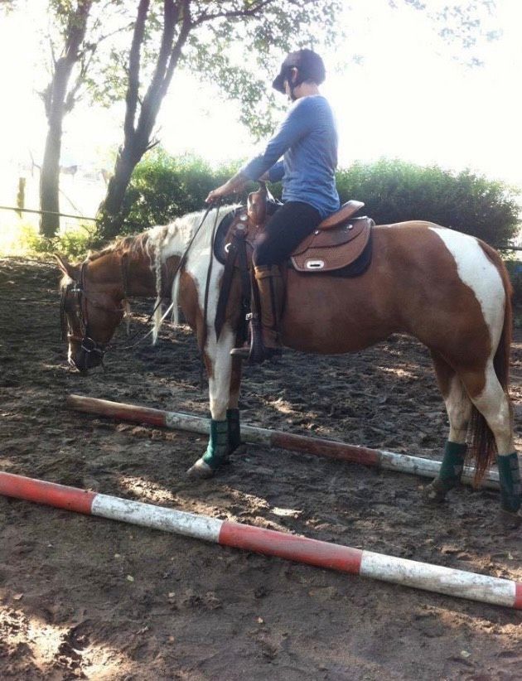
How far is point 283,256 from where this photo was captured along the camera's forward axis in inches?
143

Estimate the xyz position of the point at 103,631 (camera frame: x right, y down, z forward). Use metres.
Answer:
(-0.68, 1.25, 2.41)

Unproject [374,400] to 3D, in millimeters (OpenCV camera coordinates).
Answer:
(1233, 650, 6078)

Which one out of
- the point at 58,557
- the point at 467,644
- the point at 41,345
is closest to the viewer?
the point at 467,644

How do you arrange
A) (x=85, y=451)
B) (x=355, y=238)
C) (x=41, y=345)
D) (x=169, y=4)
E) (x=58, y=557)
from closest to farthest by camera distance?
(x=58, y=557), (x=355, y=238), (x=85, y=451), (x=41, y=345), (x=169, y=4)

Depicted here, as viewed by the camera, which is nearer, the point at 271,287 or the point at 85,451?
the point at 271,287

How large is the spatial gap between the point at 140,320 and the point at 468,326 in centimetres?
675

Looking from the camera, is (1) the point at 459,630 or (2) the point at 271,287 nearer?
(1) the point at 459,630

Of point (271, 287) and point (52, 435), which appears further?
point (52, 435)

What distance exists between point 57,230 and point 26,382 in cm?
1129

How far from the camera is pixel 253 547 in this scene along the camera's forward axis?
2.88 m

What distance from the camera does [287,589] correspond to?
2.80m

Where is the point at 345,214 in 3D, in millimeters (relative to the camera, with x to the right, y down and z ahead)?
(541, -807, 3613)

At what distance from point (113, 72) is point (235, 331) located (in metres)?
17.8

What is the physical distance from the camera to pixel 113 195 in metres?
13.2

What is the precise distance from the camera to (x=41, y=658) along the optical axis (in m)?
2.22

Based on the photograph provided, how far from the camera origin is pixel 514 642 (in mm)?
2475

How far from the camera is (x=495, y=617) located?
8.64 feet

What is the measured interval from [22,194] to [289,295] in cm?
1985

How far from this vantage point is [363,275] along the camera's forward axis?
353 centimetres

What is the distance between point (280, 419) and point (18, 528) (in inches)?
107

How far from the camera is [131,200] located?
13.5m

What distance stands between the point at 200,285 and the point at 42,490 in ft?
5.42
